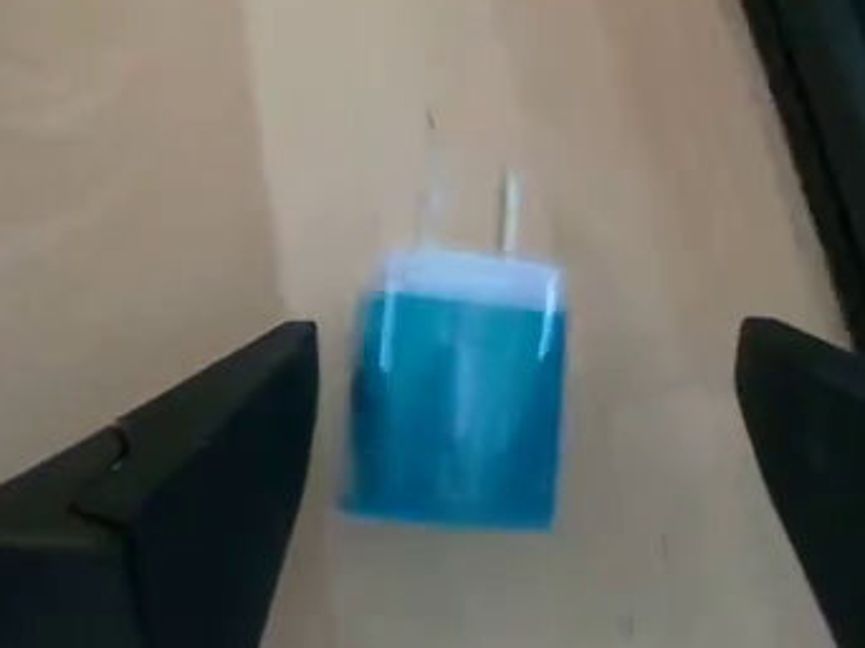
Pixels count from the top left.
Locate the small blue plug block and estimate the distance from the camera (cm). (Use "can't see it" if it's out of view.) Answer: (459, 406), 10 centimeters
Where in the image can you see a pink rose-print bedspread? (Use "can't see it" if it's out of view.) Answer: can't see it
